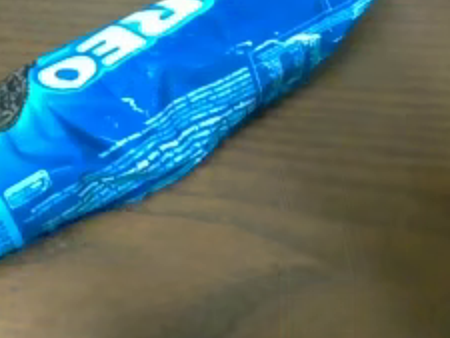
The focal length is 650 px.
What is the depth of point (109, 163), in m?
0.196
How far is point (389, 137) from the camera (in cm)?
22.5
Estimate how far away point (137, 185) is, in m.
0.208
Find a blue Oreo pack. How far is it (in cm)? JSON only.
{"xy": [99, 125], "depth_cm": 19.2}
